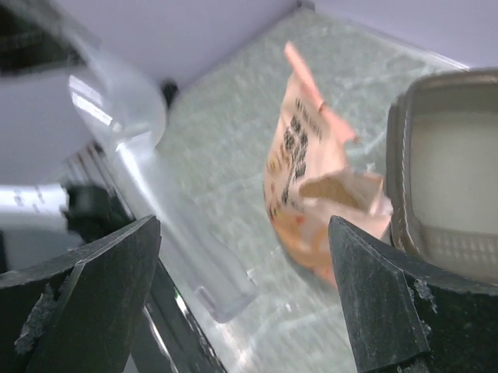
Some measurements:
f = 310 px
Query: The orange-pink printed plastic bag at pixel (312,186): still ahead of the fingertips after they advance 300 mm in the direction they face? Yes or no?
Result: No.
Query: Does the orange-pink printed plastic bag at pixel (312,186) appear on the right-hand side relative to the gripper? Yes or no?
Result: Yes.
